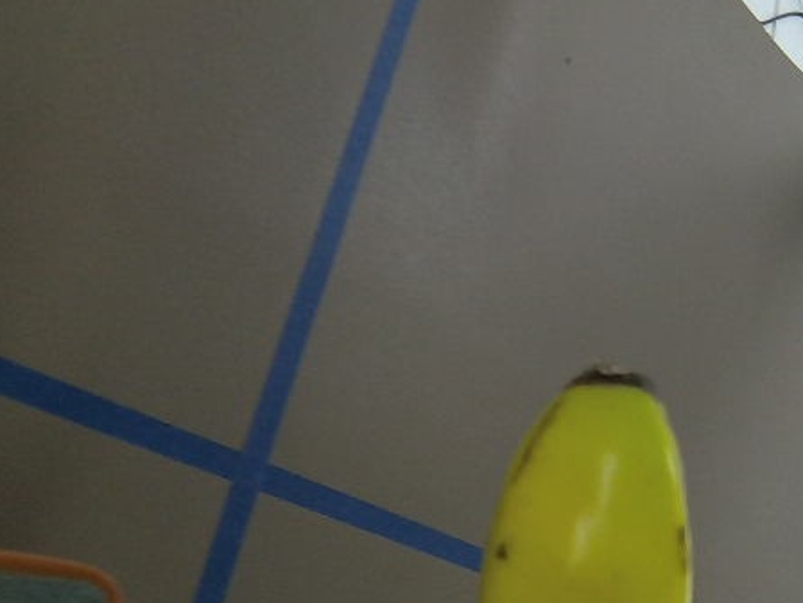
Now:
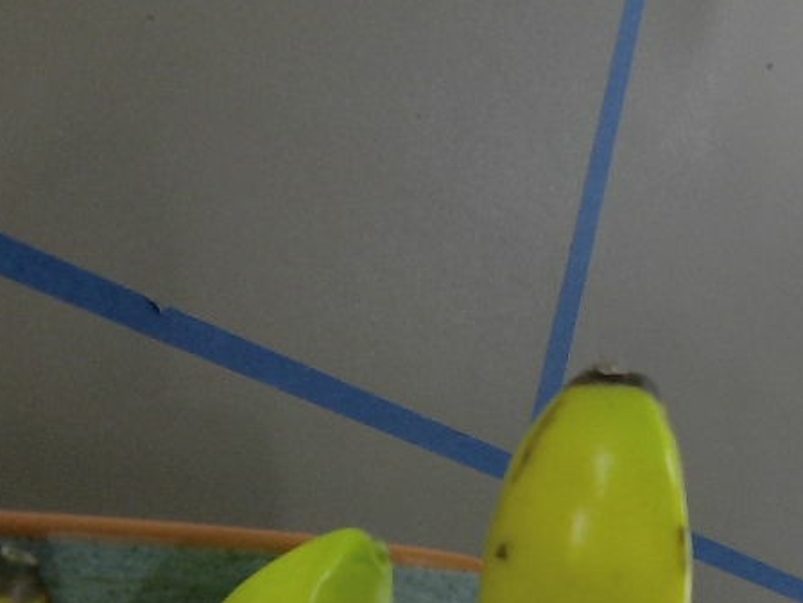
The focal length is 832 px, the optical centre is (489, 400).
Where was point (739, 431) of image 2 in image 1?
[504, 434]
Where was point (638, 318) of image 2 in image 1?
[394, 315]
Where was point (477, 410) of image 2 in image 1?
[187, 406]
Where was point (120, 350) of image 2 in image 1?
out of view
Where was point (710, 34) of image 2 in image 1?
[504, 26]
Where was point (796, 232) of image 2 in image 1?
[587, 235]
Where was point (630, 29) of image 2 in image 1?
[408, 13]
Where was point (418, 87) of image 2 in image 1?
[139, 56]
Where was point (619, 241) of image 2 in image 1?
[377, 234]
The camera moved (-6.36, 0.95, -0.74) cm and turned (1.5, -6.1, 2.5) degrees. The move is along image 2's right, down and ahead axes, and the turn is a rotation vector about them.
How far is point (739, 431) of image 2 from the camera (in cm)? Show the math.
Same point in image 1: (504, 434)
Lens distortion: small
Corrected for the turn = (504, 434) rotated by (-1.5, 6.1, -2.5) degrees = (595, 454)
Disparity in x = 595 - 739 = -144 px
Pixels from centre = 595 - 489 = 106 px
Depth = (focal length · move right - pixels from centre · move ahead) / disparity = (832 · (-6.36) - 106 · (-0.74)) / (-144) = (-5291.52 - (-78.44)) / (-144) = -5213.08 / (-144) = 36.2 cm
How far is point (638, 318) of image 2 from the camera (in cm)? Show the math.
Same point in image 1: (394, 315)
Lens distortion: small
Corrected for the turn = (394, 315) rotated by (-1.5, 6.1, -2.5) degrees = (480, 340)
Disparity in x = 480 - 638 = -158 px
Pixels from centre = 480 - 489 = -9 px
Depth = (focal length · move right - pixels from centre · move ahead) / disparity = (832 · (-6.36) - (-9) · (-0.74)) / (-158) = (-5291.52 - 6.66) / (-158) = -5298.18 / (-158) = 33.5 cm
